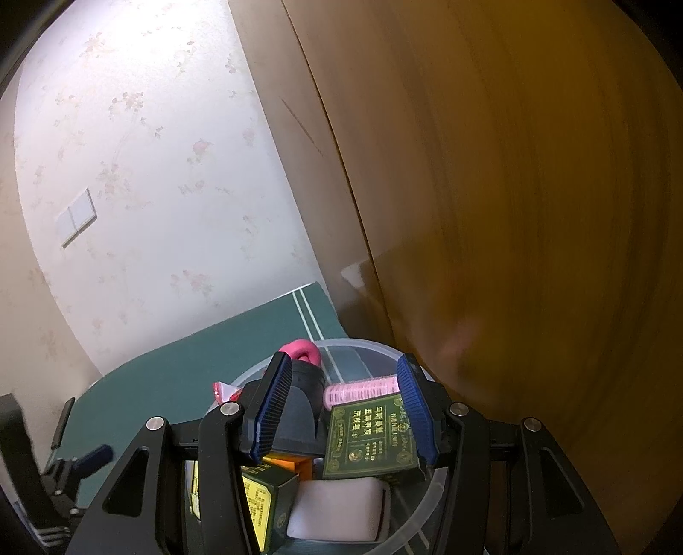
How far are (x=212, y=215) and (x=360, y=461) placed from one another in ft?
1.91

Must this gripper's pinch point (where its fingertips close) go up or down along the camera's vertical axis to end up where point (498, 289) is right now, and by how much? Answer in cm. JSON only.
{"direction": "up", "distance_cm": 3.7}

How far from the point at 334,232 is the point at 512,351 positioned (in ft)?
0.88

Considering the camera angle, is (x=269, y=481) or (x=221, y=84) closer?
(x=269, y=481)

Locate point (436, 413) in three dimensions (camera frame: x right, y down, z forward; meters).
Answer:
(0.030, 0.039, 0.074)

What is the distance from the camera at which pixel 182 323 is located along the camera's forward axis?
0.60m

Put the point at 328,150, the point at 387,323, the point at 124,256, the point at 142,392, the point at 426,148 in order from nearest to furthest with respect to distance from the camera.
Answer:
the point at 426,148
the point at 328,150
the point at 387,323
the point at 142,392
the point at 124,256

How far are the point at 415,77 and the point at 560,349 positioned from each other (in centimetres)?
11.0

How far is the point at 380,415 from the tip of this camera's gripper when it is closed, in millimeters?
66

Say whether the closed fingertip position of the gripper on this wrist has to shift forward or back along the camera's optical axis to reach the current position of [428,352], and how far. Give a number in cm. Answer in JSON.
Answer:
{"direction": "forward", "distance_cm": 5.8}

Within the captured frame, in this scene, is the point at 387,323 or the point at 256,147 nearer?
the point at 387,323

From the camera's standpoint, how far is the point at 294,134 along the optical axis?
304 millimetres

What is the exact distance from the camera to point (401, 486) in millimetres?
134

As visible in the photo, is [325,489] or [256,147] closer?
[325,489]

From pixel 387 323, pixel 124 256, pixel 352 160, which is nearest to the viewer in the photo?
pixel 352 160

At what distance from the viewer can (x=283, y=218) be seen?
1.962ft

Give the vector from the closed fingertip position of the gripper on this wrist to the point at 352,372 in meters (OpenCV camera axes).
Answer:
(0.008, 0.046, 0.132)

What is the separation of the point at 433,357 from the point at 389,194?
0.12 meters

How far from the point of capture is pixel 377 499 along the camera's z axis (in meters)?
0.12

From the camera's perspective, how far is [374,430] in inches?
6.21

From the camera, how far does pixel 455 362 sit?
0.15m

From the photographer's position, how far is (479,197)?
0.08m

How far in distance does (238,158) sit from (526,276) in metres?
0.61

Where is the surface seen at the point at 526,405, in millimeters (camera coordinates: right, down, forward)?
(84, 52, 91)

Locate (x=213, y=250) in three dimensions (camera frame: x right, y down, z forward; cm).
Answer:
(-31.1, -9.7, 57.2)

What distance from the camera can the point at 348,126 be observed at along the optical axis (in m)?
0.15

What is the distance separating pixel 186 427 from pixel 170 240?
0.61 metres
